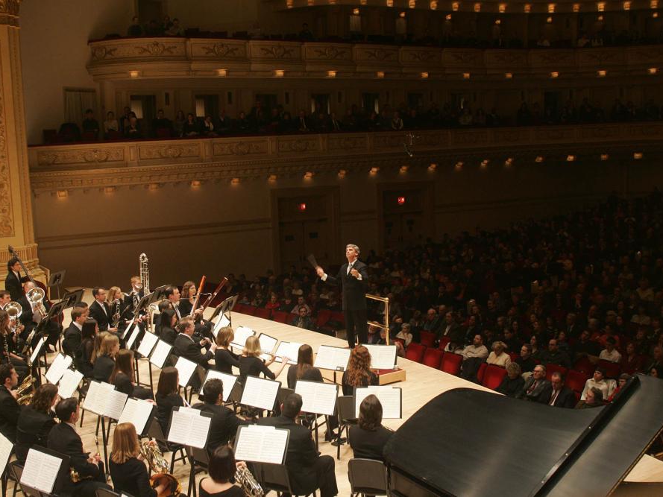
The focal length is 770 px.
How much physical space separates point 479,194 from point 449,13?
20.7ft

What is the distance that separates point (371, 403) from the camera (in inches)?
253

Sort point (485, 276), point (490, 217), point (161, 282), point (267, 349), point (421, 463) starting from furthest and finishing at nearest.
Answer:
point (490, 217) → point (161, 282) → point (485, 276) → point (267, 349) → point (421, 463)

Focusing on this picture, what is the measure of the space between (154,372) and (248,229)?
35.5 ft

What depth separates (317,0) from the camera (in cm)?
2240

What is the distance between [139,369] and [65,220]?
8.47 meters

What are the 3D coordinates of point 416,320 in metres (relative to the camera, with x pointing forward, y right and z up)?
(13.93, 1.54, -1.29)

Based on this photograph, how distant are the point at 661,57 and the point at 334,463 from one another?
23215mm

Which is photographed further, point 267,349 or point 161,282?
point 161,282

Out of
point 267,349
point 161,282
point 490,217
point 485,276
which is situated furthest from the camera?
point 490,217

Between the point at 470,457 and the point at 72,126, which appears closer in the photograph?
the point at 470,457

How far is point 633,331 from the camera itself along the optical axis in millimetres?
12540

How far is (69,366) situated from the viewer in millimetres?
8787

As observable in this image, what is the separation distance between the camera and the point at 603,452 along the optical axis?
5.09 metres

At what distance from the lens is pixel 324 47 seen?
21.5 m

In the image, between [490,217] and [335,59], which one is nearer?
[335,59]

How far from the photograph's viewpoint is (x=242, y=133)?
793 inches

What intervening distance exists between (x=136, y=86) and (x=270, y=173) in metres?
4.13

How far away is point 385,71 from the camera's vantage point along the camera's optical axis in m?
22.7

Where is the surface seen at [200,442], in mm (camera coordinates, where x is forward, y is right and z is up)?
(6398, -1087, -1614)

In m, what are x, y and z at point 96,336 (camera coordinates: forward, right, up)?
(8.64, -2.65, -0.99)

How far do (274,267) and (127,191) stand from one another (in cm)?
502

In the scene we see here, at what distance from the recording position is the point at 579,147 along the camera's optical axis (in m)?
25.8
